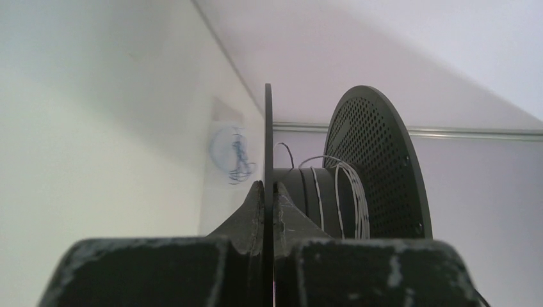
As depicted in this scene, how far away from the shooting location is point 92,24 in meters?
0.314

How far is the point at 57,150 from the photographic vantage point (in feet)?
0.935

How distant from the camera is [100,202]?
13.34 inches

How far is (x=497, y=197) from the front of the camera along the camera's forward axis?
33.50 inches

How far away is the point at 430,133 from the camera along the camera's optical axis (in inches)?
36.84

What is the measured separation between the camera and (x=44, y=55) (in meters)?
0.267

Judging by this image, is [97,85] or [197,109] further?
[197,109]

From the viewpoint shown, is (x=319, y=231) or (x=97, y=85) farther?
(x=97, y=85)

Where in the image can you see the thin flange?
[268, 137]

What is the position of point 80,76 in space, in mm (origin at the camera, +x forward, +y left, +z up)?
(304, 215, 87)

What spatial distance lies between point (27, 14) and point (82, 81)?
74mm

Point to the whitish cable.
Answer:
(356, 198)

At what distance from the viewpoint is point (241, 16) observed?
548 mm

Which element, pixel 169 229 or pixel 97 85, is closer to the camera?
pixel 97 85

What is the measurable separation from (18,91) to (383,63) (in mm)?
640

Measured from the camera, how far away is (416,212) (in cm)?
12.7

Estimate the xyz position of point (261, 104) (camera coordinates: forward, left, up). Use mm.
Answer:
(904, 37, 164)

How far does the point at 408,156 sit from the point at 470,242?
919 mm

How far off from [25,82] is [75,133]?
67mm
